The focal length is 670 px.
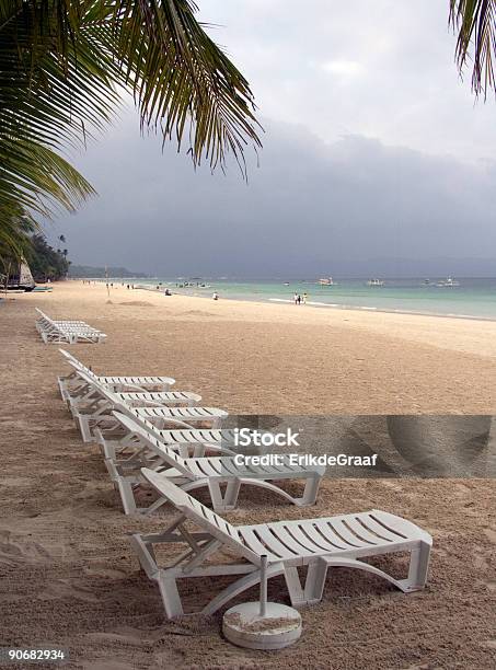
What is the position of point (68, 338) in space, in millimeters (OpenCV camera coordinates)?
(-3421, 73, 12773)

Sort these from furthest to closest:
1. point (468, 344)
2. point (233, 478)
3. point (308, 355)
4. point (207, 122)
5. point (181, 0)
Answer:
1. point (468, 344)
2. point (308, 355)
3. point (233, 478)
4. point (207, 122)
5. point (181, 0)

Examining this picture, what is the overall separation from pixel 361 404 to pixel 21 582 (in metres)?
4.88

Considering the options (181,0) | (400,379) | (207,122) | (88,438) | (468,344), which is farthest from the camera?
(468,344)

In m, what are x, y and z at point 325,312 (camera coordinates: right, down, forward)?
(3.67, -1.06, 31.62)

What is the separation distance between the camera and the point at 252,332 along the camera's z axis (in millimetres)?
16500

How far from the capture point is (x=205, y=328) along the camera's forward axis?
1697 cm

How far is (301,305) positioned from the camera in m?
41.5

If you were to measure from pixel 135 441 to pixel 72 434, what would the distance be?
1224 millimetres

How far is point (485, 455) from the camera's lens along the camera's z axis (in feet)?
17.4

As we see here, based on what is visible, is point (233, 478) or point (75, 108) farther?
point (233, 478)

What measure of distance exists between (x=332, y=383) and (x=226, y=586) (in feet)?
19.3

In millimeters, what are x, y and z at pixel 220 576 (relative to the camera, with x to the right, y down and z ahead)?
(-123, 1085, 3014)

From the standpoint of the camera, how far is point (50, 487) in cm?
418

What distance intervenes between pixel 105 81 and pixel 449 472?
347 centimetres

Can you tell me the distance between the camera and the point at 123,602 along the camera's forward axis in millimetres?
2713

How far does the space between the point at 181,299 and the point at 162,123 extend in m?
40.9

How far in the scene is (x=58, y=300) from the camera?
36188 millimetres

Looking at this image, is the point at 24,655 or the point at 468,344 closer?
the point at 24,655

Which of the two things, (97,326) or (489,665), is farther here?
(97,326)

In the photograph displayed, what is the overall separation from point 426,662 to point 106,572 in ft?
4.70

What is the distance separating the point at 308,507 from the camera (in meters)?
3.95

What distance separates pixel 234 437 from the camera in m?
4.73
